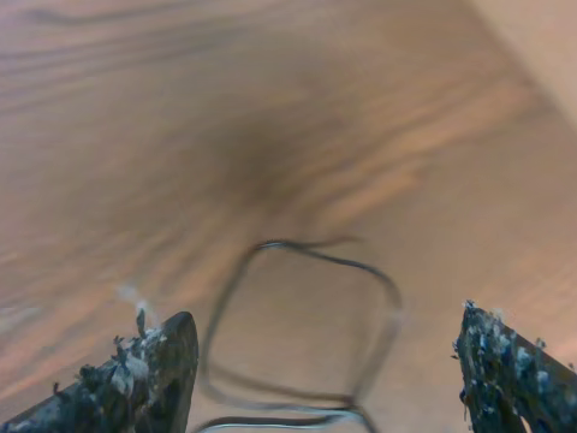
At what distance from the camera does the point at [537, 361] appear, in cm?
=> I'd say 6.6 centimetres.
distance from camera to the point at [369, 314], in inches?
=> Close to 11.0 inches.
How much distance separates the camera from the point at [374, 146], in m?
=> The camera is 0.328 metres from the point at [374, 146].
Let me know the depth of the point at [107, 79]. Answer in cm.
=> Close to 33.2 centimetres.
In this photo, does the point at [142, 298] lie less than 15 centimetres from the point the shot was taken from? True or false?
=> False.
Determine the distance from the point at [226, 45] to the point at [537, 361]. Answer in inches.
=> Estimated: 13.9 inches.
